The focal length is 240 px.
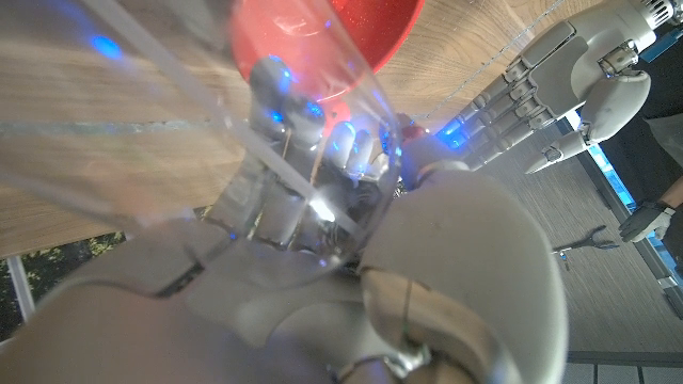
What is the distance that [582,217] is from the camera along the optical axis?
147.1cm

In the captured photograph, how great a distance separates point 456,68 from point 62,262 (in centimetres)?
73.5

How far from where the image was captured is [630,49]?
0.255m

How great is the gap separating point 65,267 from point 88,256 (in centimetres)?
2.5

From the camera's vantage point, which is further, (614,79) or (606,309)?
(606,309)

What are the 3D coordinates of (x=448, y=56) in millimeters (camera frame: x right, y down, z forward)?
(181, -234, 418)

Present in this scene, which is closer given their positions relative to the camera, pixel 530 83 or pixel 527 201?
pixel 530 83

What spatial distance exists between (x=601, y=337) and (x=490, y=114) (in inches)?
80.97

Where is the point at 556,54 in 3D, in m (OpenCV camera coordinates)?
(0.249, -0.159, 0.282)

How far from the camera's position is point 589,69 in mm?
273

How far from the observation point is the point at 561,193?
1.520 meters

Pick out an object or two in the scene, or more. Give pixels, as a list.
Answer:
- red bowl (320, 27)
- clear bottle (192, 117)

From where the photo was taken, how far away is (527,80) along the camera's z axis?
0.987 ft

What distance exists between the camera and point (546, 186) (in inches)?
61.72

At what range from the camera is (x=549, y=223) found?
1595 mm

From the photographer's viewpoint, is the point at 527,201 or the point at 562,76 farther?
the point at 527,201

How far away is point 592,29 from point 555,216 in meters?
1.722

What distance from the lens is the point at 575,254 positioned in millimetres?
1525
